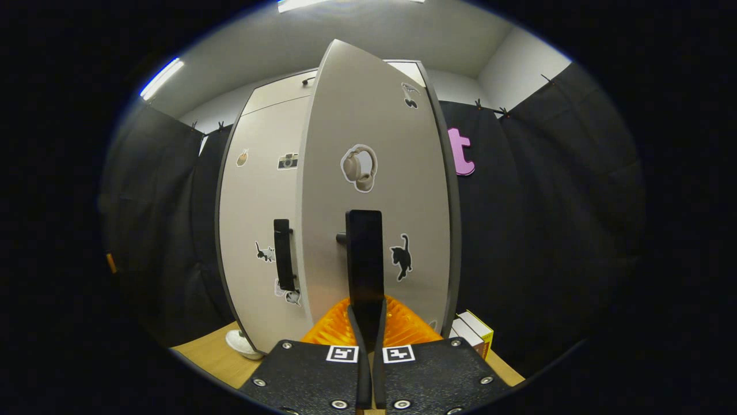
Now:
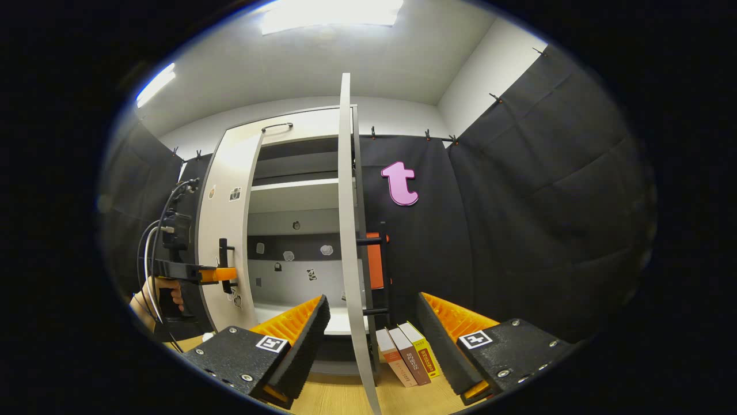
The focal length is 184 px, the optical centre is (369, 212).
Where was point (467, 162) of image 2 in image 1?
[522, 138]
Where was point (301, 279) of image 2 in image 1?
hidden
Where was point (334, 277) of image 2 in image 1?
hidden
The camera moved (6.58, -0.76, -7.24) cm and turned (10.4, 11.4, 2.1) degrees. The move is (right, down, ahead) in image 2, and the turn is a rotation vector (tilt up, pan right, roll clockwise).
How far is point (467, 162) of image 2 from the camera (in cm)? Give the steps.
Match in image 1: (522, 138)
Lens distortion: too large to triangulate
Depth ≈ 84.9 cm
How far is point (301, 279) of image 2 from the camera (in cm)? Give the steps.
Match in image 1: hidden, so can't triangulate
Depth ≈ 60.3 cm
